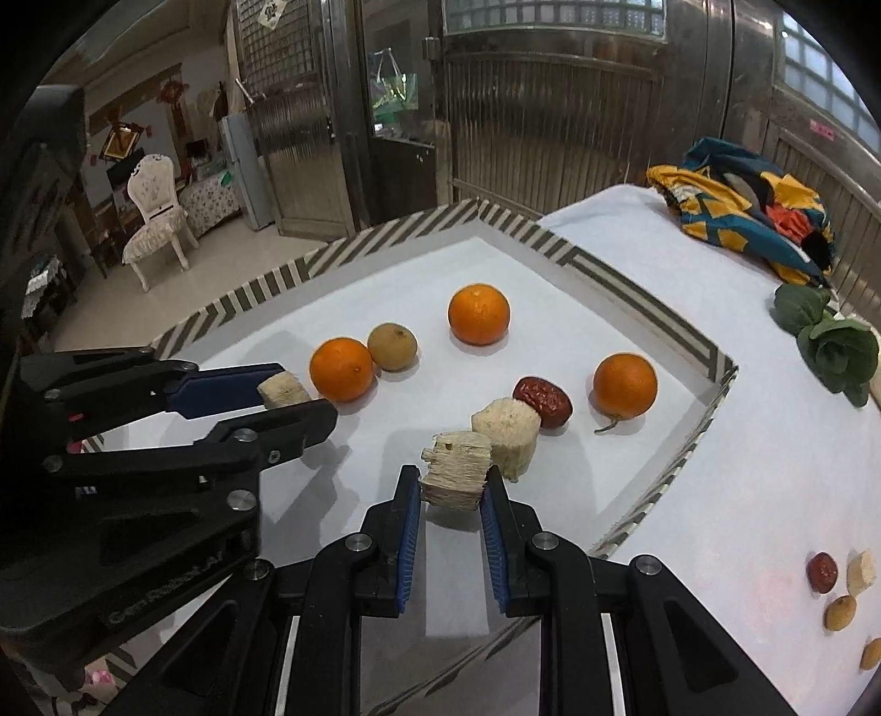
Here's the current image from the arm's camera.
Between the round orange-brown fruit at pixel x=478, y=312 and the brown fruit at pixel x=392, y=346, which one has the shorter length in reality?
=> brown fruit
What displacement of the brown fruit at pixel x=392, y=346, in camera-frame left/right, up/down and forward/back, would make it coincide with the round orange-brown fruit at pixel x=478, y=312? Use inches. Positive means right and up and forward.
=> [1.7, 0.7, 0.3]
